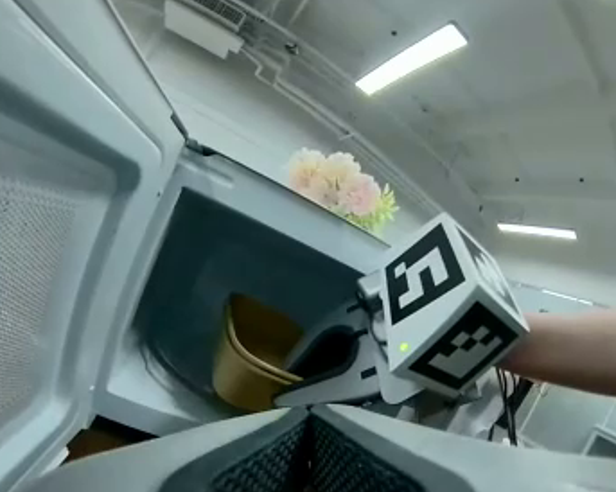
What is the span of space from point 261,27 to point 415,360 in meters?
3.584

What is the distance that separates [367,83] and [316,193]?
2764mm

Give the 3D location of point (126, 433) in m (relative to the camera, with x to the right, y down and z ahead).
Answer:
(-0.165, 0.164, 0.183)

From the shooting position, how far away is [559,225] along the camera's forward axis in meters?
3.816

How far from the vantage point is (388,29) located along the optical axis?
250.8cm

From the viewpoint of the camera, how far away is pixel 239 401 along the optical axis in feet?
0.722

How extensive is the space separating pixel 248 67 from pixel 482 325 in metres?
4.019

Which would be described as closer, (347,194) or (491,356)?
(491,356)

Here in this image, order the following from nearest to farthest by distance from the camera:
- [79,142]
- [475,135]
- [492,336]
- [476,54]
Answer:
[79,142]
[492,336]
[476,54]
[475,135]

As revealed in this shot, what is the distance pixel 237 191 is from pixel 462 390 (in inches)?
8.10

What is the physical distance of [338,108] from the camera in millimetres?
3393

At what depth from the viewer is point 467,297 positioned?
11.2 cm

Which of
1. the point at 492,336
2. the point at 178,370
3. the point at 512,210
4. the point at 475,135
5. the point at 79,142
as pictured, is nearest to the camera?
the point at 79,142

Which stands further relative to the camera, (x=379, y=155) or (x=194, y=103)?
(x=379, y=155)

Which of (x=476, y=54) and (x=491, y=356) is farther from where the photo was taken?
(x=476, y=54)

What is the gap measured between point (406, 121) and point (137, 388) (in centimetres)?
451.8

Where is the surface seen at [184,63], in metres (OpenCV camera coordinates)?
(-1.535, -2.297, 2.939)

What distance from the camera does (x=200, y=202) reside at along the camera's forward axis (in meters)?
0.206

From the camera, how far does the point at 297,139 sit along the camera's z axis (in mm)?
3586

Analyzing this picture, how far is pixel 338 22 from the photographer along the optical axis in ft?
8.717

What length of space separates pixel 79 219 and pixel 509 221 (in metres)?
5.521

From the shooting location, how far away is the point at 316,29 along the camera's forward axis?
2.859 metres

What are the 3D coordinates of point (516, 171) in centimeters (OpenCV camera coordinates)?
(322.8, -123.7, 357.7)
